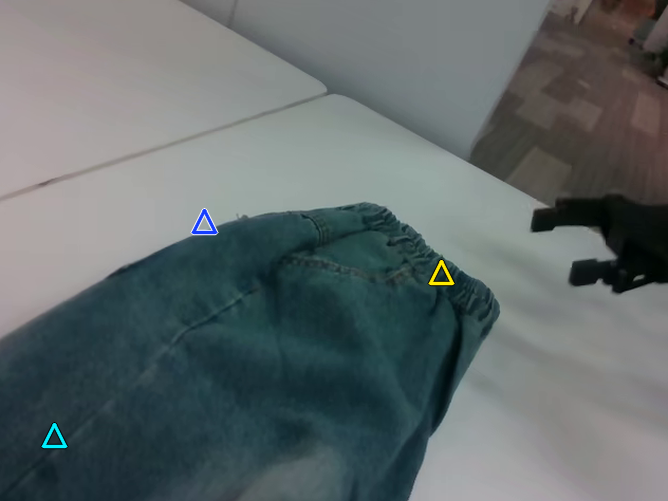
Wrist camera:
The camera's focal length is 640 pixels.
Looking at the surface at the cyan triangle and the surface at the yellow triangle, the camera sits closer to the surface at the cyan triangle.
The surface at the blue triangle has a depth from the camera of 498 mm.
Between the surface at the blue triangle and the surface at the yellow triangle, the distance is 185 mm.
